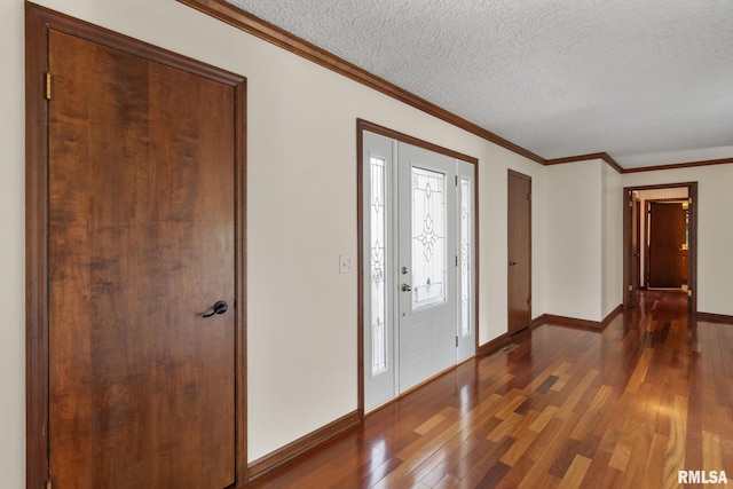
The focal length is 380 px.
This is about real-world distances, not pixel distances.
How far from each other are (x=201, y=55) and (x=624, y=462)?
125 inches

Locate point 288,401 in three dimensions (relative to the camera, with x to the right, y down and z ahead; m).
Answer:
(-0.46, 0.93, 2.22)

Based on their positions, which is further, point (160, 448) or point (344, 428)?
point (344, 428)

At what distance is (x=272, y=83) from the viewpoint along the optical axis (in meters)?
2.13

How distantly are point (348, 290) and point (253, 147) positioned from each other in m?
1.12

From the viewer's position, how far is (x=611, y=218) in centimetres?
582

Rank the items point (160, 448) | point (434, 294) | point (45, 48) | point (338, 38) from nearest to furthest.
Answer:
point (45, 48), point (160, 448), point (338, 38), point (434, 294)

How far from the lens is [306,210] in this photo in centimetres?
230

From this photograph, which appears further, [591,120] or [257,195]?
[591,120]

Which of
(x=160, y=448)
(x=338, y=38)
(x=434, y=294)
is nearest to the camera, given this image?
(x=160, y=448)

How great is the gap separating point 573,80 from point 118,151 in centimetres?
298

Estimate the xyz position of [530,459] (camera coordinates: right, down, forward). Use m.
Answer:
(0.96, 1.26, 2.20)

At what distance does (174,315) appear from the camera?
1746mm

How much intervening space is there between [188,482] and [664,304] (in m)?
8.02

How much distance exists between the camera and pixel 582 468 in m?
2.11

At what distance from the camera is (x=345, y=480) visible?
2039 mm

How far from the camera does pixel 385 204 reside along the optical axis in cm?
288

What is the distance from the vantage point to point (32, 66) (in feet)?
4.42

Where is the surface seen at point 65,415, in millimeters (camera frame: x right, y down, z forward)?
(-1161, 659, 1448)

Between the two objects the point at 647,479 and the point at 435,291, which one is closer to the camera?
the point at 647,479

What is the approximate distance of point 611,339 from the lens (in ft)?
15.2

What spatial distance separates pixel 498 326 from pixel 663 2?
134 inches

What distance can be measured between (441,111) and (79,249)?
2934 millimetres
